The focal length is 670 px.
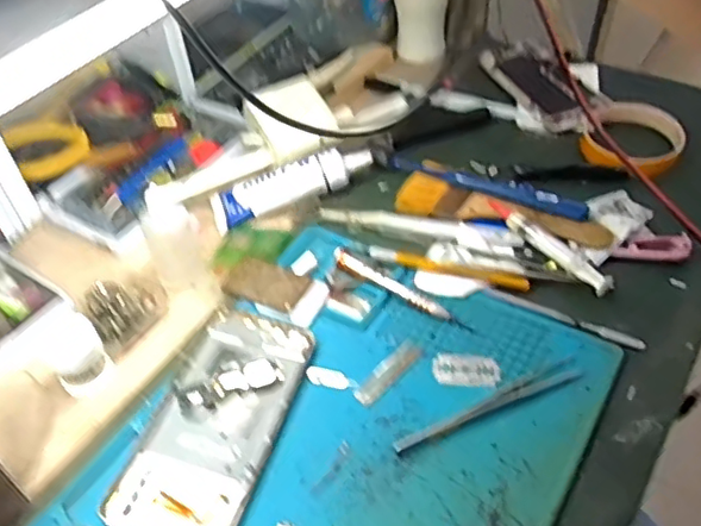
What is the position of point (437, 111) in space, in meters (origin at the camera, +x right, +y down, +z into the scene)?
(0.082, -0.143, 0.654)

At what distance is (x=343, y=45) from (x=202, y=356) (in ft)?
1.293

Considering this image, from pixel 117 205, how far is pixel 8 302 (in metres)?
0.121

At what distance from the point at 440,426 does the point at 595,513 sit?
98mm

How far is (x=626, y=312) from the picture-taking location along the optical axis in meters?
0.459

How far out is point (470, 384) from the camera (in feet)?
1.408

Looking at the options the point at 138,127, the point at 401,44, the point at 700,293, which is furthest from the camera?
the point at 401,44

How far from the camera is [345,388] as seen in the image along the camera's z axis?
432 millimetres

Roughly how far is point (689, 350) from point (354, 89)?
39.0cm

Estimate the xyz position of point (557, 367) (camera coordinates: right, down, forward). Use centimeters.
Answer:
(13.4, 6.8, 43.6)

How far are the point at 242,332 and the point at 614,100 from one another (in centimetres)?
40.2

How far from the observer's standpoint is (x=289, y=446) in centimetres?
40.3

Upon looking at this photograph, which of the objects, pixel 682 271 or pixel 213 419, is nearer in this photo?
pixel 213 419

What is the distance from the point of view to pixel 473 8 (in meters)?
0.697

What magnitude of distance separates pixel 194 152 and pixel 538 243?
1.042ft

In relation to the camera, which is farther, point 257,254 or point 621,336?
point 257,254

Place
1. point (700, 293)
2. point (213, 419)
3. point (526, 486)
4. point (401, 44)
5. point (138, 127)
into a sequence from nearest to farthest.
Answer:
1. point (526, 486)
2. point (213, 419)
3. point (700, 293)
4. point (138, 127)
5. point (401, 44)

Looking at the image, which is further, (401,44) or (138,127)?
(401,44)

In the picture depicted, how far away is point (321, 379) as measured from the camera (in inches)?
17.22

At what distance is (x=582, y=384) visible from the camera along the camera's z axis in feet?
1.389

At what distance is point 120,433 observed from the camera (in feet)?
1.370

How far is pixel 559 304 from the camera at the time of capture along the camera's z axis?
1.540ft

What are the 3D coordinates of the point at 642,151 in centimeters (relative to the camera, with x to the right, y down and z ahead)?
(26.2, -9.9, 61.9)
